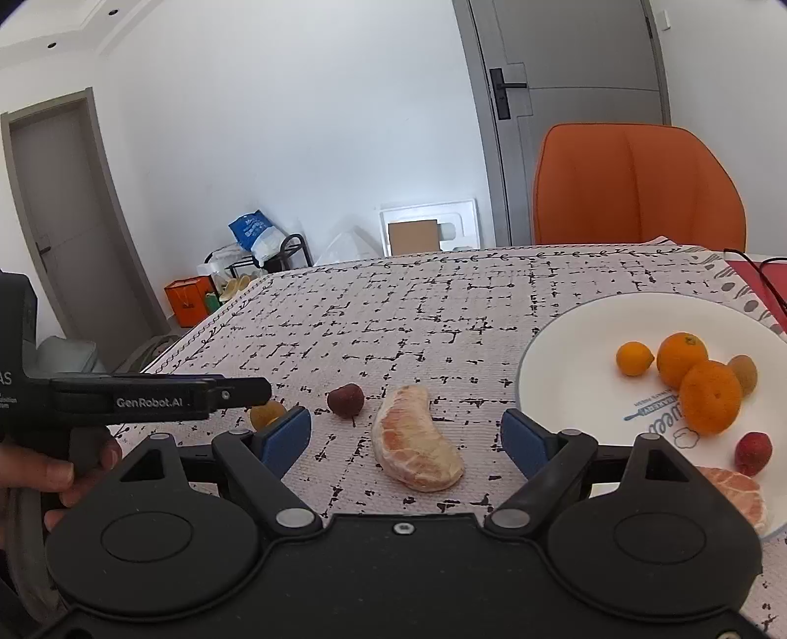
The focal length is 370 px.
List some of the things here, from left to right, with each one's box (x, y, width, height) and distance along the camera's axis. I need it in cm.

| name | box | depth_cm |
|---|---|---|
| orange storage box | [165, 276, 50, 52] | 221.5 |
| blue plastic bag | [229, 210, 56, 54] | 179.9 |
| brown oval fruit | [249, 400, 38, 31] | 24.0 |
| brown oval fruit | [327, 383, 37, 35] | 24.4 |
| peeled citrus segment | [371, 385, 93, 107] | 19.8 |
| brown cardboard box | [388, 220, 52, 36] | 171.2 |
| white plate | [517, 292, 270, 246] | 21.4 |
| orange leather chair | [533, 124, 213, 126] | 58.7 |
| yellow round fruit | [616, 342, 38, 35] | 20.7 |

